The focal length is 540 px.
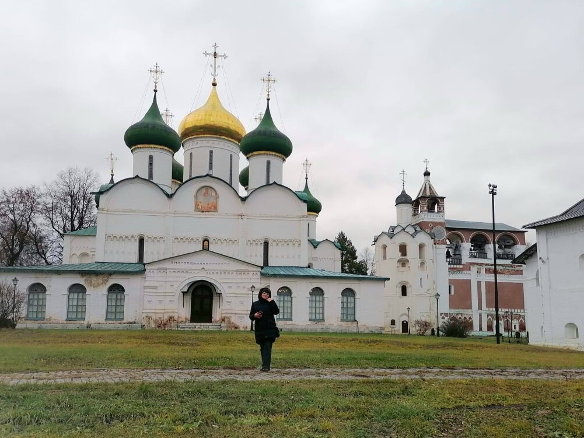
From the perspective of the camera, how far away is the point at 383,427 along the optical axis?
4.96m

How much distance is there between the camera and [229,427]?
482 centimetres

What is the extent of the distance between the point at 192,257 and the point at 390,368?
2219 cm

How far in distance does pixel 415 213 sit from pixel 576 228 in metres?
29.4

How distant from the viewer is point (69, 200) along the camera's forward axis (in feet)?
138

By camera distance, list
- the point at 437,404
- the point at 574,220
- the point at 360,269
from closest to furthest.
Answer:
the point at 437,404 < the point at 574,220 < the point at 360,269

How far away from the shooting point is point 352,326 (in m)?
31.7

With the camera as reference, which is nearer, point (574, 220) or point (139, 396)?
point (139, 396)

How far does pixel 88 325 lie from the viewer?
28.9 meters

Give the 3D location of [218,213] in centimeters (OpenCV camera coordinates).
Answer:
(-461, -33, 3385)

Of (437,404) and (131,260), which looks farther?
(131,260)

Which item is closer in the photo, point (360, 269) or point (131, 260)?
point (131, 260)

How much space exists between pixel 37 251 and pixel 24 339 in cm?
2536

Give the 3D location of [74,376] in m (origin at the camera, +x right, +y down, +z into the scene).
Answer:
(-3.18, 2.30, 7.91)

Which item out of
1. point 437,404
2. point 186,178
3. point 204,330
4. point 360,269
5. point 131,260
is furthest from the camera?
point 360,269

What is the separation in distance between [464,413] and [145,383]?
13.0 feet

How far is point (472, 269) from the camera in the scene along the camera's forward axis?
162 ft

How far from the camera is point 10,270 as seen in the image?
28.8 m

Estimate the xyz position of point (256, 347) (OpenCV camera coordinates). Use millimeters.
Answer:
(-982, 3551, 14882)

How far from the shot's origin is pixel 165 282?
98.2ft

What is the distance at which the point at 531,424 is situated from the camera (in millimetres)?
5153

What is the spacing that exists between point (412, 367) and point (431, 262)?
117 ft

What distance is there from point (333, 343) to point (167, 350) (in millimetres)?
7006
